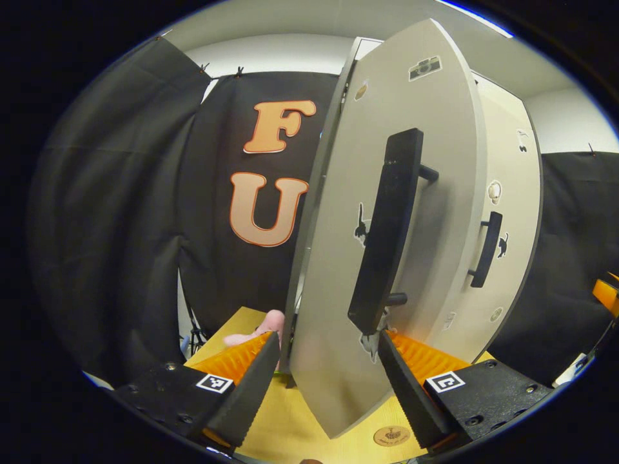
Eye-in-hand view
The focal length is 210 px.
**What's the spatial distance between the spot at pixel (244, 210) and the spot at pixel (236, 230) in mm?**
95

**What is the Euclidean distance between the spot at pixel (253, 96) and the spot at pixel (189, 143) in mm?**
373

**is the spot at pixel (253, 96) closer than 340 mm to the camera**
no

